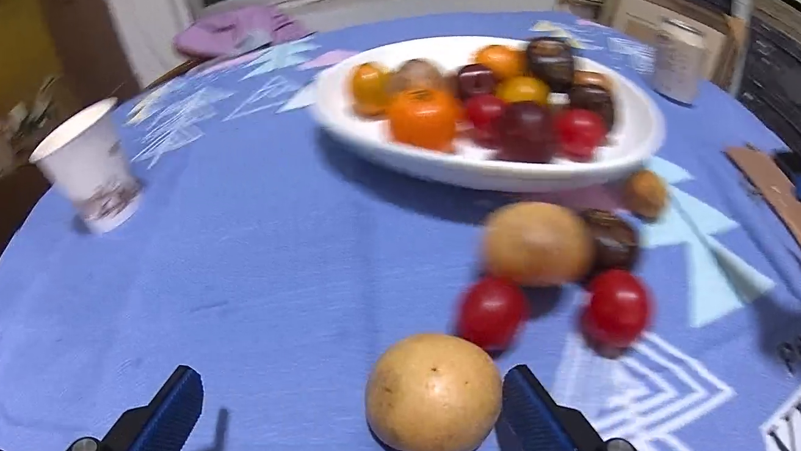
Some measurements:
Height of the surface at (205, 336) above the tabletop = 0 cm.
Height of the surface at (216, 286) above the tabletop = 0 cm.
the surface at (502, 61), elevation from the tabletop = 4 cm.
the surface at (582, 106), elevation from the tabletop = 4 cm.
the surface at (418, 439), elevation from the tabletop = 2 cm.
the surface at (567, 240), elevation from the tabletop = 4 cm.
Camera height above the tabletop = 13 cm.
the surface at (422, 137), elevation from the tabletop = 3 cm.
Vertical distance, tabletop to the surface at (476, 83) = 4 cm.
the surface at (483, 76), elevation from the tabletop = 4 cm.
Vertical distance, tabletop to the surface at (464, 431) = 2 cm.
